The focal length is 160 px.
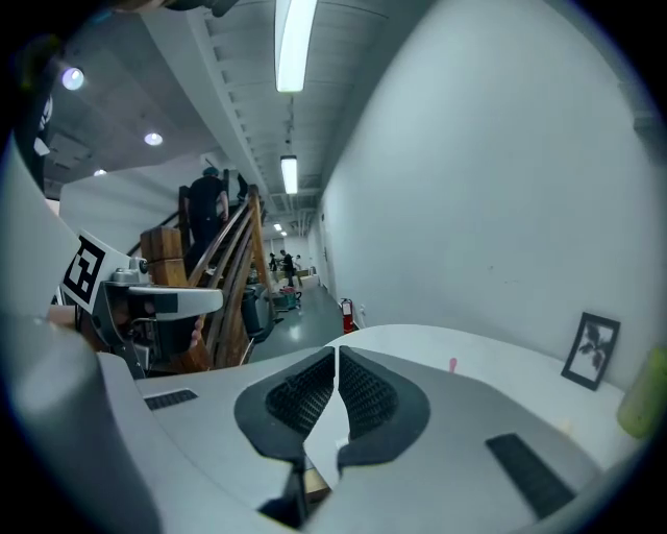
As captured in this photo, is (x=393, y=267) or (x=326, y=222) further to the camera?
(x=326, y=222)

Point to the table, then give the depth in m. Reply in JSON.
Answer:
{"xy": [418, 338], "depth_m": 0.490}

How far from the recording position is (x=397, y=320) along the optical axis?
3.388ft

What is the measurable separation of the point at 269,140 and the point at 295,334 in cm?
271.6

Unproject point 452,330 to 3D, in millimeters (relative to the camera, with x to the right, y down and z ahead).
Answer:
(411, 215, 485)

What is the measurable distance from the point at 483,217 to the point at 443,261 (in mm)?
250

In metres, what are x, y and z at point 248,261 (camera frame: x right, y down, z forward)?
(-1.367, -0.144, 2.183)

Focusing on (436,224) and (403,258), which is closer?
(436,224)

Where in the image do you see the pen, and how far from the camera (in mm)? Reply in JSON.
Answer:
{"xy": [451, 365], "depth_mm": 326}

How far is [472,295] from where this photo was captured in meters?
0.483

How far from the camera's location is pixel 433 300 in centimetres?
69.6

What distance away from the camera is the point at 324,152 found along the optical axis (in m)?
2.189

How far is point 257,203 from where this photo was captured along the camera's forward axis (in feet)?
8.167

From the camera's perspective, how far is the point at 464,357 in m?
0.342

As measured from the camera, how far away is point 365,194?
1254mm

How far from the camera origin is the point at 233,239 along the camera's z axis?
151.6cm

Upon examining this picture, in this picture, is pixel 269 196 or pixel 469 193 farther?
pixel 269 196

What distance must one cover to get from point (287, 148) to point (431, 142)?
2.211m

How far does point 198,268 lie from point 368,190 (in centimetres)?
137.8
